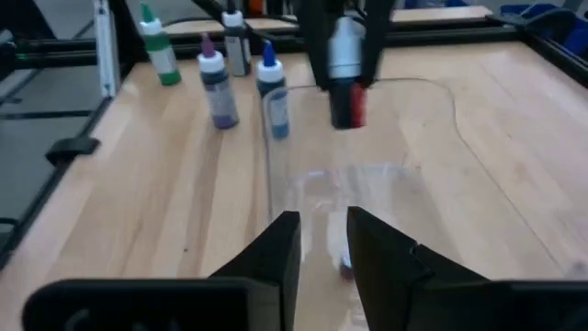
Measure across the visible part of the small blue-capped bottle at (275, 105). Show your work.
Physical size ~ 10.9 cm
Edge pixels: (264, 49), (282, 137)
Apparent size = sqrt((282 - 264)**2 + (137 - 49)**2) = 90 px
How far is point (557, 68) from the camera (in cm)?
47.2
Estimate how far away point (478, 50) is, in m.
0.527
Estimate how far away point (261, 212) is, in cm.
30.3
